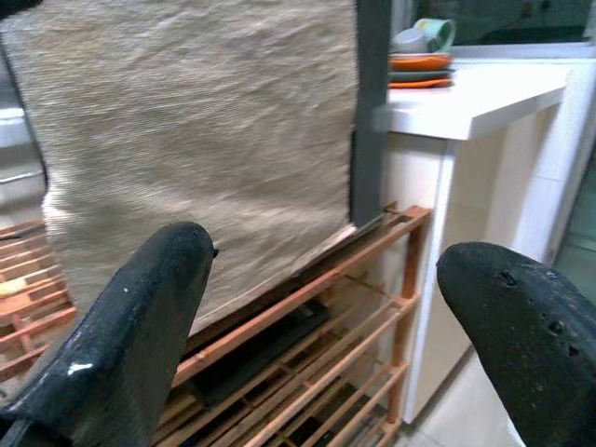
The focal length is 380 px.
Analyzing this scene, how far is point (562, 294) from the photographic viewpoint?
0.217 feet

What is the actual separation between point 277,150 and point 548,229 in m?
0.901

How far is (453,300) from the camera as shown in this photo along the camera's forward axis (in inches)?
3.79

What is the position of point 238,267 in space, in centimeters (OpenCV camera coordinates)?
(-5.5, 4.7, 36.2)

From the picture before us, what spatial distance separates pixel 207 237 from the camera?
10.1 cm

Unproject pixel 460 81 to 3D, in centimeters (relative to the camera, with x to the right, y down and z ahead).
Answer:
(43.3, -36.4, 98.9)

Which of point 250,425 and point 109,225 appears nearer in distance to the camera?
point 109,225

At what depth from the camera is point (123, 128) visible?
0.857 ft

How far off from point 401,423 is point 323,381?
20.75 inches

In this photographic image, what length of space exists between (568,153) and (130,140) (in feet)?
3.285

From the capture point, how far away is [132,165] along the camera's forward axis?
27.2cm

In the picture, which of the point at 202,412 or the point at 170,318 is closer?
the point at 170,318

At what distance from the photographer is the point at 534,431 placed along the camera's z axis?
2.74 inches

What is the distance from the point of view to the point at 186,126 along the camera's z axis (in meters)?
0.290

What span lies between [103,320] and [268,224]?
1.043 ft

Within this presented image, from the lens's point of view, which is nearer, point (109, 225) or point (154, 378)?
point (154, 378)

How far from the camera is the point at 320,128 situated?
0.396 metres

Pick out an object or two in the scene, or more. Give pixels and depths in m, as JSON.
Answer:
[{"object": "cup", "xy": [410, 40], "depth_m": 0.927}]
